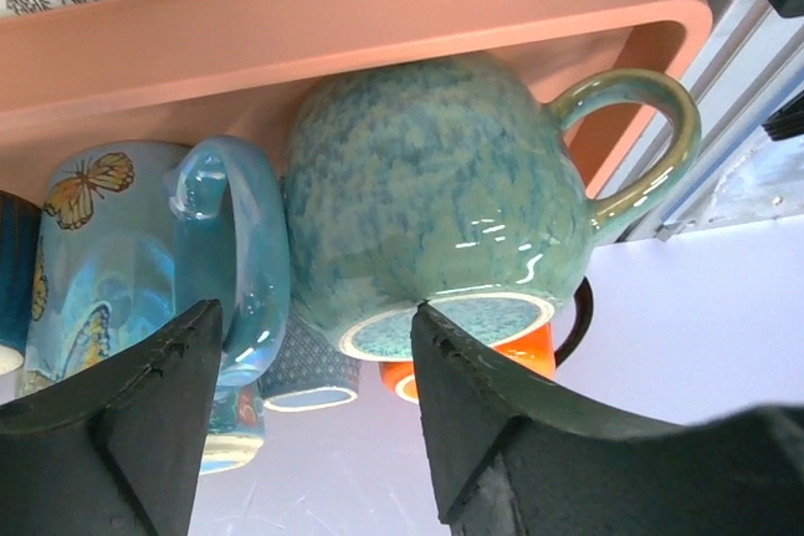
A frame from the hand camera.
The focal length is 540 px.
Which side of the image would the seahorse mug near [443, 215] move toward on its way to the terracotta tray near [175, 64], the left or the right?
left
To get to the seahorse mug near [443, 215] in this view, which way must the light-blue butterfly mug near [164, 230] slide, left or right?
right
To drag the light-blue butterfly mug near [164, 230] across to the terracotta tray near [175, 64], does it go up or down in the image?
up
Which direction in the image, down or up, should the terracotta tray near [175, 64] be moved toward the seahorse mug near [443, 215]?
down
